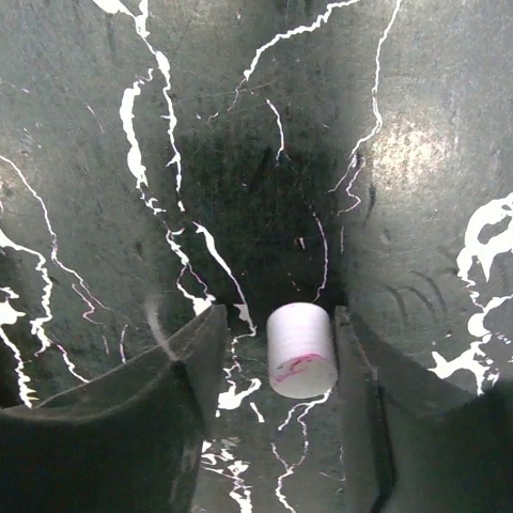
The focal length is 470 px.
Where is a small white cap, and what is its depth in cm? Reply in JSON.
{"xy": [299, 336], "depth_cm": 13.6}
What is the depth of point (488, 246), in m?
0.142
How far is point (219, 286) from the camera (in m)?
0.147
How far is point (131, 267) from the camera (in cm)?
14.2
